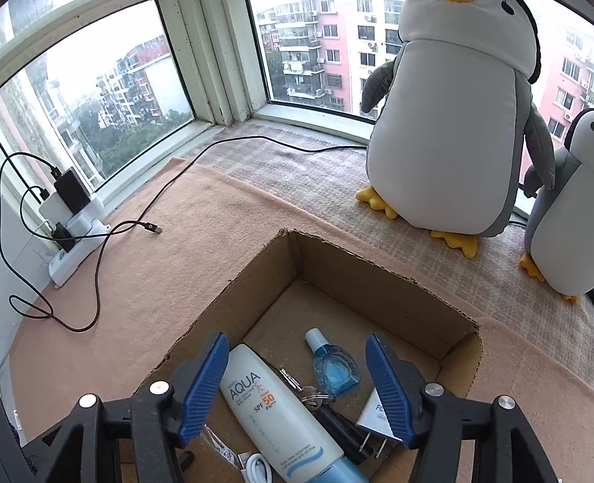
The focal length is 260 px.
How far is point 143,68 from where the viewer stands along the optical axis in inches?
13.67

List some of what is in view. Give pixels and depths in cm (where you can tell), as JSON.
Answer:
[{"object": "small blue bottle", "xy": [333, 369], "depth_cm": 16.8}, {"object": "open cardboard box", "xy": [380, 266]}, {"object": "white sunscreen tube", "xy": [278, 420], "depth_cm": 14.1}]

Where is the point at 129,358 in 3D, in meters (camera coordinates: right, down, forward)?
(-0.173, 0.114, 0.210)

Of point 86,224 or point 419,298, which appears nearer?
point 419,298

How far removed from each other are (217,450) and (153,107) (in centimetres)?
53.8

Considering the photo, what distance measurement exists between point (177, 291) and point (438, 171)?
28.2 centimetres

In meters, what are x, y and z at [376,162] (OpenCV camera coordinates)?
(0.083, -0.085, 0.263)

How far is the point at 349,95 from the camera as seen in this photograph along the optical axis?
1.257ft

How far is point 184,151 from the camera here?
17.62 inches

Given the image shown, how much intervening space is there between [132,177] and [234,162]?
0.656 feet

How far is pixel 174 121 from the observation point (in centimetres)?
45.7

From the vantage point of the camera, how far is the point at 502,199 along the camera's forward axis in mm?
193

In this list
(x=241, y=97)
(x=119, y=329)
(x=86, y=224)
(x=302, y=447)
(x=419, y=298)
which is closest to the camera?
(x=302, y=447)

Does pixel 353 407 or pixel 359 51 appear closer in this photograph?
pixel 353 407

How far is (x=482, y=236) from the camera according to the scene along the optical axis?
0.762ft

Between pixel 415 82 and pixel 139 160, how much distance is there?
1.533ft

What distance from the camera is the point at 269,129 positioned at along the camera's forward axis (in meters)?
0.451

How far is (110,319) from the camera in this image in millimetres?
242
